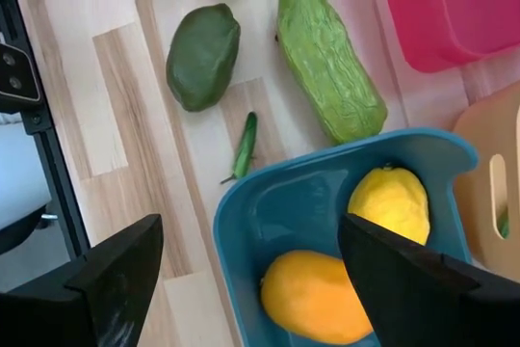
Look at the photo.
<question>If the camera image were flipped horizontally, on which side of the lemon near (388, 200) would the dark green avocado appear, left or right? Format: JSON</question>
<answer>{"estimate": "right"}</answer>
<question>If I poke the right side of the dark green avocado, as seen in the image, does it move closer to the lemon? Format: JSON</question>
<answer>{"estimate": "no"}</answer>
